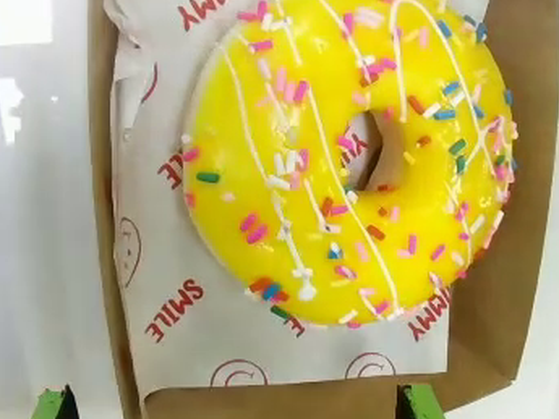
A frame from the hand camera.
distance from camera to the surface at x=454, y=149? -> 150 mm.
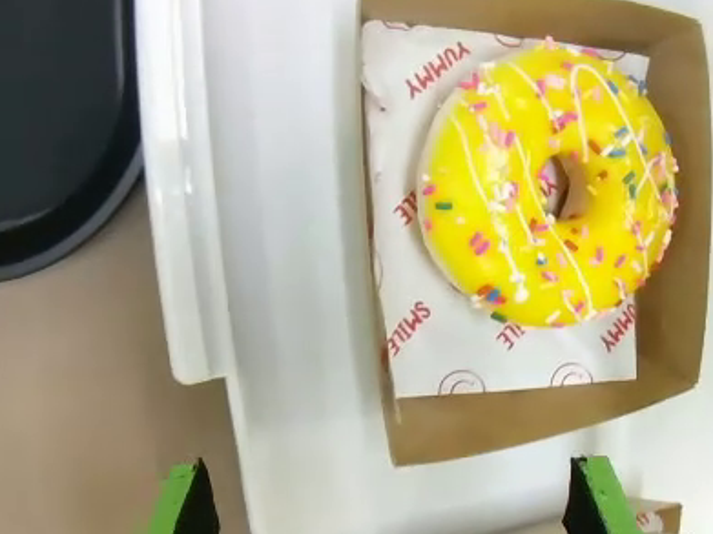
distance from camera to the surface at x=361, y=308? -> 216 mm.
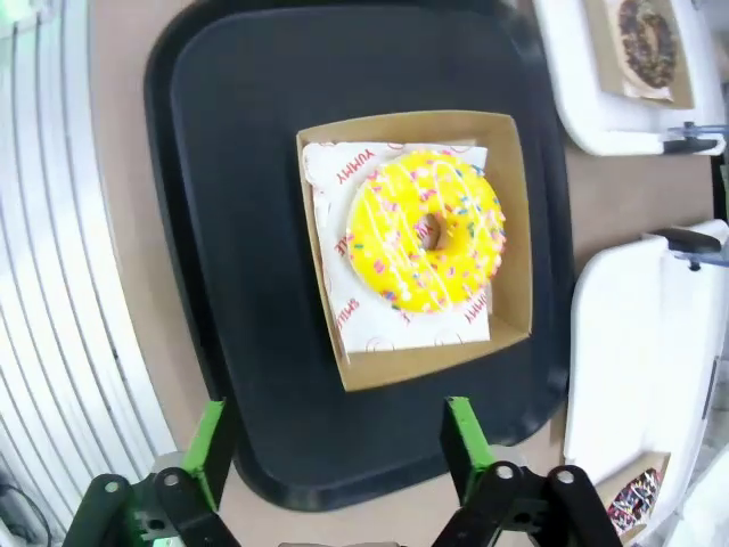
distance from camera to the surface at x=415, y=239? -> 228 mm.
